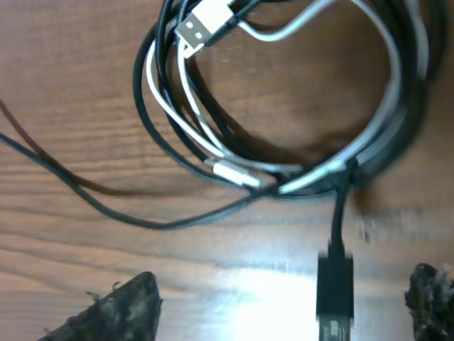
Question: Please tell me the depth of the plug near 343,309 as seen from the camera. [cm]
Answer: 12.9

Question: The plug near 343,309 is on the left or the right of the end effector?
Answer: right

Question: Please tell me if, in the camera image, the end effector must shift up or down to be aimed at the plug near 343,309.
Answer: down

